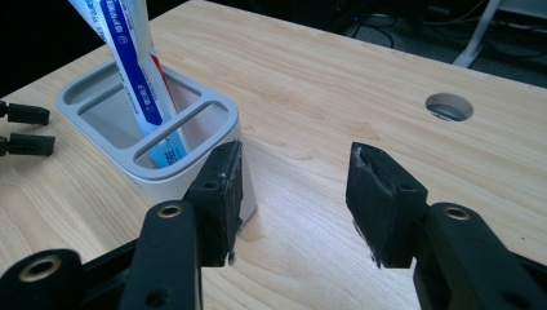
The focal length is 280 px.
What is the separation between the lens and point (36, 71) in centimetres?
55.9

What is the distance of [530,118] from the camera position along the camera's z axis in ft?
0.980

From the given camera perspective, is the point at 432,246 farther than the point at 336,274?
No

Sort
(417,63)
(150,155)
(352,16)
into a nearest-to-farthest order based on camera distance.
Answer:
1. (150,155)
2. (417,63)
3. (352,16)

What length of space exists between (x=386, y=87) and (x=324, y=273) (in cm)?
24.4

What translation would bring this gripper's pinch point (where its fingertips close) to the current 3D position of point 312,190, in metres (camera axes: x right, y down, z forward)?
(0.029, 0.028, 0.156)

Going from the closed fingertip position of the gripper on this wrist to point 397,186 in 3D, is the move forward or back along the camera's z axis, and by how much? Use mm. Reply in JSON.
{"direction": "back", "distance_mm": 39}

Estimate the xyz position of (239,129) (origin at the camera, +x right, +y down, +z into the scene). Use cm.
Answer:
(-2.2, -1.6, 18.2)

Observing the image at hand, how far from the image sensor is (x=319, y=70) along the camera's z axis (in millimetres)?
387

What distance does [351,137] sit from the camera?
1.001ft

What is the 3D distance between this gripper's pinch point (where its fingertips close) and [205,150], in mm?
68

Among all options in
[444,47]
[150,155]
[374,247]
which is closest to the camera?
[374,247]

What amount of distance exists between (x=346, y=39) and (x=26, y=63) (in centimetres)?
60.3

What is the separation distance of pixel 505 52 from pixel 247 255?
1.803 metres

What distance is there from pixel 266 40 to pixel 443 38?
60.03 inches

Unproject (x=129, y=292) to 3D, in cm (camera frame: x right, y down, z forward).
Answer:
(-2.4, 2.4, 4.8)

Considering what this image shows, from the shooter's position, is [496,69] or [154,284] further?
[496,69]

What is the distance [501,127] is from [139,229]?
381 millimetres

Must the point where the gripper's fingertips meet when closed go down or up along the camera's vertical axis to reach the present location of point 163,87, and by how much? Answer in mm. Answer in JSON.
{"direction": "up", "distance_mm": 56}

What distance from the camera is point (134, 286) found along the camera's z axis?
0.049 metres

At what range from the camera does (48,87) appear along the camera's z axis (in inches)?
16.93

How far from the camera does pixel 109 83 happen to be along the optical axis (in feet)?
0.780

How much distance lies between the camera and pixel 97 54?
481mm

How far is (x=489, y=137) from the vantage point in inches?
11.30

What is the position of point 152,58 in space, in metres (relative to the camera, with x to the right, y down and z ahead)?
(-0.086, -0.069, 0.201)

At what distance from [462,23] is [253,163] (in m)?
1.869

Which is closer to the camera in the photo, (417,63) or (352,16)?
(417,63)
